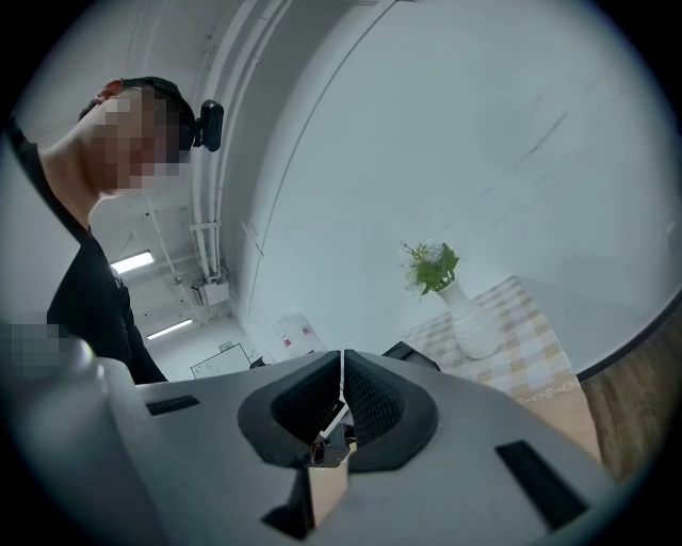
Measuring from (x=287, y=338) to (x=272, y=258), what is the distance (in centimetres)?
83.8

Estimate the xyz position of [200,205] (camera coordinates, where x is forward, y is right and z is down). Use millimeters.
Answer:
(1344, -1531, -733)

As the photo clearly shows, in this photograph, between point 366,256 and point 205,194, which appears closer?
point 366,256

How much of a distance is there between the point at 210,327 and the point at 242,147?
16.646 ft

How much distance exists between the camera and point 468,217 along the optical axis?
51.2cm

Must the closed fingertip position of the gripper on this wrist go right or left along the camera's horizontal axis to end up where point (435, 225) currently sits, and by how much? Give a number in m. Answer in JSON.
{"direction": "right", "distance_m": 0.399}

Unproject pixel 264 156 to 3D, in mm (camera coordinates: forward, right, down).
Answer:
(1258, -737, -1114)

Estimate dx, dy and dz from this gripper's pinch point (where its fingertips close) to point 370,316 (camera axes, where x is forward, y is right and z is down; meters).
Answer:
(0.888, 0.187, 0.223)

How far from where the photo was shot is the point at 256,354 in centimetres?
430.9

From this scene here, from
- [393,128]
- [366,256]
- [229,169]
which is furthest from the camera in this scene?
[229,169]

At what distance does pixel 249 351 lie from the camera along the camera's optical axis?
14.378ft

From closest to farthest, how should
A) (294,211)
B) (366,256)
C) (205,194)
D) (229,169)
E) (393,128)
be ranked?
1. (393,128)
2. (366,256)
3. (294,211)
4. (205,194)
5. (229,169)

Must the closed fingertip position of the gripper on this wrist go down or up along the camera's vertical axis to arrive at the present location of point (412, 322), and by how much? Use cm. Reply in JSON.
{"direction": "down", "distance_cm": 21.4}

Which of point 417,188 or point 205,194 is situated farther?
point 205,194

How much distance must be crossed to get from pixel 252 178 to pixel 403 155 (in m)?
1.65

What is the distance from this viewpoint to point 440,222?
1.935 ft

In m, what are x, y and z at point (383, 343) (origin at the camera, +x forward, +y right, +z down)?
(0.990, 0.270, 0.467)

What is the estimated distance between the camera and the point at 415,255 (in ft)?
0.98

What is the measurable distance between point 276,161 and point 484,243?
1539 millimetres

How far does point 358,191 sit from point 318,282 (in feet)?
2.38

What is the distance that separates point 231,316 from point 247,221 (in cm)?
426.9

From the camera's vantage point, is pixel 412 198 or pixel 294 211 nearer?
pixel 412 198

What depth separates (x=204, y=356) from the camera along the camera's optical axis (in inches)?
140.16

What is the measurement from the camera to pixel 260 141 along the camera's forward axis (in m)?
1.25

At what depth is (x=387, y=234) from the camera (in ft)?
2.52

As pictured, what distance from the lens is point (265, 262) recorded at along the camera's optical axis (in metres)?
1.78

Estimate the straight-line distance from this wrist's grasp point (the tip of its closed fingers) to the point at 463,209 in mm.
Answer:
697
